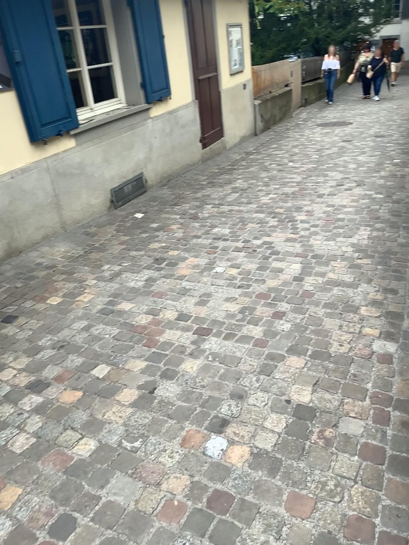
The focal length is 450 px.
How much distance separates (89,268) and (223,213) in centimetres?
159

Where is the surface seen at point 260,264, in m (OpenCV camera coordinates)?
(0.41, -0.02, 3.30)

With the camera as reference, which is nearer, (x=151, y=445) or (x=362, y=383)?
(x=151, y=445)

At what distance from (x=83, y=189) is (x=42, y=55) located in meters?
1.26

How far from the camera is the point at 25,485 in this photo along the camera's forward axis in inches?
65.3

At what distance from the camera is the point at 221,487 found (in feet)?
5.21

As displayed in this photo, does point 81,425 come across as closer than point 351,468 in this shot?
No

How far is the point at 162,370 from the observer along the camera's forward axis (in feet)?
7.35

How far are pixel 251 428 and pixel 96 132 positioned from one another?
3580mm

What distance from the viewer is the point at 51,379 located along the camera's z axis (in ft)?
7.38

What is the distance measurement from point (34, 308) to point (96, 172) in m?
2.06

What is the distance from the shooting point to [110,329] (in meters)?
2.62

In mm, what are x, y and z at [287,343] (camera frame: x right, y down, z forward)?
(437, 396, 2359)

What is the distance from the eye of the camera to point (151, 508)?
153cm

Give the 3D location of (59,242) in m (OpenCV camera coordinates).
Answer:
(-1.27, -0.21, 3.99)

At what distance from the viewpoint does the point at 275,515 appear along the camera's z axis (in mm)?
1477

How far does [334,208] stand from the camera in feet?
14.4

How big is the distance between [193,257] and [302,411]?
5.94 feet

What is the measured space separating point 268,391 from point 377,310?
37.6 inches

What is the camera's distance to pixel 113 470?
169cm

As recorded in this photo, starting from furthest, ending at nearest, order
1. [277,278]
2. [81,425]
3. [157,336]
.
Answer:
[277,278] > [157,336] > [81,425]

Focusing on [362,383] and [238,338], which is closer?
[362,383]

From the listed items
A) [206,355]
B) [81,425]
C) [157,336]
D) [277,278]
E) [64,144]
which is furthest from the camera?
[64,144]
